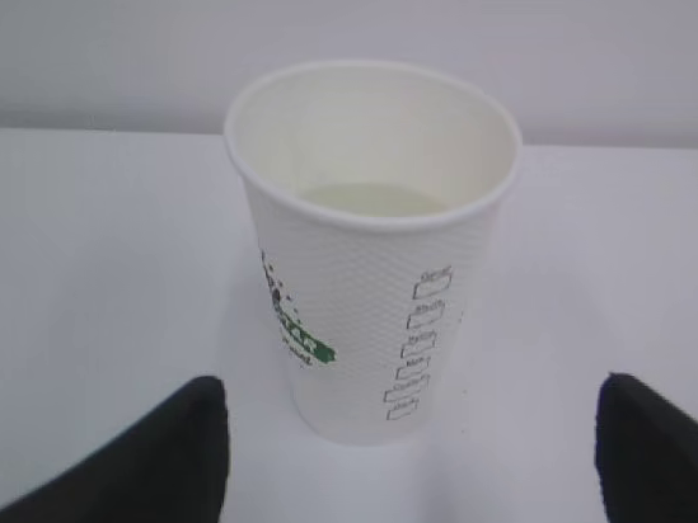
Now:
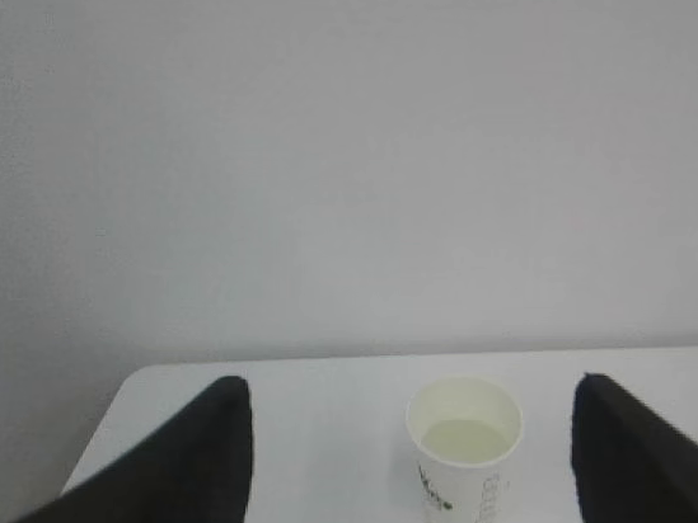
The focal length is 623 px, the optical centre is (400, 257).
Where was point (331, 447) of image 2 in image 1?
[115, 266]
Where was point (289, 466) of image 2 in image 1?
[18, 294]
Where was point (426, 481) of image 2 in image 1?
[277, 292]
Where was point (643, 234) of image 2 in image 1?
out of view
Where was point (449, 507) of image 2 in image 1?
[327, 355]
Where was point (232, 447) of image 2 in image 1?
on the gripper
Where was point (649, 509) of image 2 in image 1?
on the gripper
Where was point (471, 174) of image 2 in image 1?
out of view
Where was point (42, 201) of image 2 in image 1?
out of view
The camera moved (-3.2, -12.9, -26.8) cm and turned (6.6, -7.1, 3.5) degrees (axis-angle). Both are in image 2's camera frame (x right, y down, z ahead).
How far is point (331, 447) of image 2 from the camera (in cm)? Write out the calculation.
Same point in image 1: (115, 266)
Lens distortion: small
Corrected for the turn = (115, 266) rotated by (-6.6, 7.1, -3.5) degrees = (205, 351)
Parallax in x = 205 − 331 = -126 px
Pixels from centre = 205 − 400 = -195 px
Depth = (focal length × move right − pixels from centre × move ahead) ÷ parallax = (623 × (-3.2) − (-195) × (-26.8)) ÷ (-126) = (-1993.6 − 5226) ÷ (-126) = -7219.6 ÷ (-126) = 57.3 cm
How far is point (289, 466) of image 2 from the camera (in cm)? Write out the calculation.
Same point in image 1: (18, 294)
Lens distortion: small
Corrected for the turn = (18, 294) rotated by (-6.6, 7.1, -3.5) degrees = (117, 382)
Parallax in x = 117 − 289 = -172 px
Pixels from centre = 117 − 400 = -283 px
Depth = (focal length × move right − pixels from centre × move ahead) ÷ parallax = (623 × (-3.2) − (-283) × (-26.8)) ÷ (-172) = (-1993.6 − 7584.4) ÷ (-172) = -9578 ÷ (-172) = 55.7 cm
